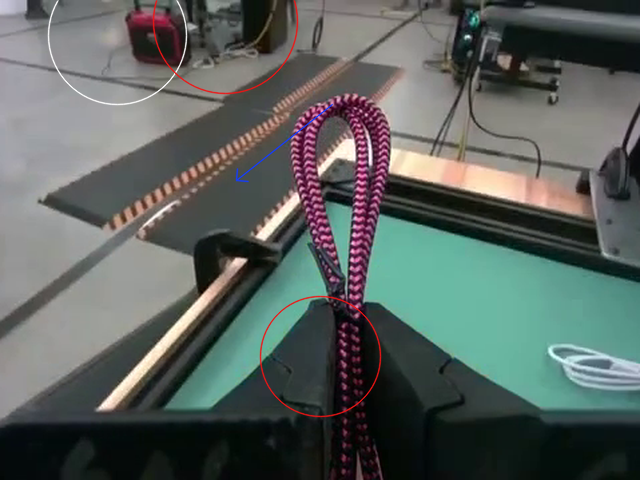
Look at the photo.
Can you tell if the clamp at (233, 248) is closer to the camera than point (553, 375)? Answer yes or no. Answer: No.
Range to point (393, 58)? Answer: 3768 millimetres from the camera.
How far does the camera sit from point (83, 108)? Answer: Looks like 2767 millimetres.
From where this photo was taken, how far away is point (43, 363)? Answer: Roughly 1290 millimetres from the viewpoint.
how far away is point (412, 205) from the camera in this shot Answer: Somewhere near 475 millimetres.
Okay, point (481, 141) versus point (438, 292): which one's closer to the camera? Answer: The nearer one is point (438, 292).
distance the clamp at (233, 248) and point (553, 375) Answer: They're about 276 millimetres apart.
